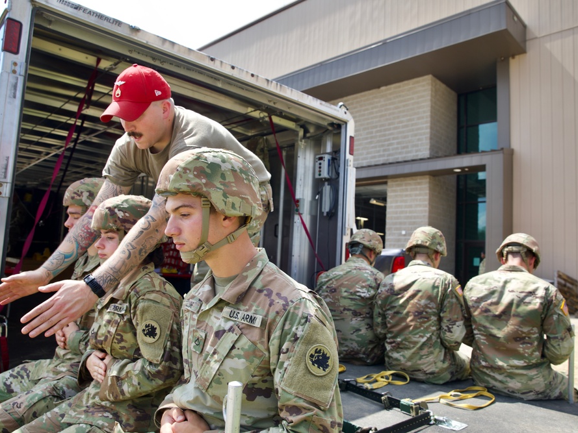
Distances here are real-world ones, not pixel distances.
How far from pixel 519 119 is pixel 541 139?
0.78m

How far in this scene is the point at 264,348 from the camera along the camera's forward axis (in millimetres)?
1427

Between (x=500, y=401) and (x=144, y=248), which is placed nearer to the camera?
(x=144, y=248)

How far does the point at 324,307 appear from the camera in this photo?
5.05 ft

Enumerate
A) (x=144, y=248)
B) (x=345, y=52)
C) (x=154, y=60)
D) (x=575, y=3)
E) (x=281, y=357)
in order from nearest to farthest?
(x=281, y=357) → (x=144, y=248) → (x=154, y=60) → (x=575, y=3) → (x=345, y=52)

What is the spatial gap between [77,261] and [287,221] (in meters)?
2.31

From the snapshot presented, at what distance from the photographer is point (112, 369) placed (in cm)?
205

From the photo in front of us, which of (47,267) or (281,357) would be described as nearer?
(281,357)

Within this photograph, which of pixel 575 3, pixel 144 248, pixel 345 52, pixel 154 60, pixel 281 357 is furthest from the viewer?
pixel 345 52

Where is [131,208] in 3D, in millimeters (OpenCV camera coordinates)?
(-850, -46, 2516)

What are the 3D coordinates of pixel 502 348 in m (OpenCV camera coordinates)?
(1.61, 0.99, 3.47)

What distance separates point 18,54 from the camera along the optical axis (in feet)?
8.39

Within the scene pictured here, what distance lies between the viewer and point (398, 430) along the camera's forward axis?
2.45m

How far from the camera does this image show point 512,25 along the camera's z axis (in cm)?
1073

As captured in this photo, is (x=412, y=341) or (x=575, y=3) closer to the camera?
(x=412, y=341)

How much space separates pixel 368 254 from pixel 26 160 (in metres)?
5.54

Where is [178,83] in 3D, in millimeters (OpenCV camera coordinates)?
(-901, -1088, 3794)

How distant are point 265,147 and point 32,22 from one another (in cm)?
274

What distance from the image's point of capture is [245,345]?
145 centimetres

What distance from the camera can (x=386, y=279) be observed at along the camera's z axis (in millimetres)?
4102

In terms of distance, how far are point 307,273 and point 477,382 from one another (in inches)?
70.3

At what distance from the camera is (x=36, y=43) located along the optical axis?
3213 millimetres

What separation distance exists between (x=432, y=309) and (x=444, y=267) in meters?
9.98
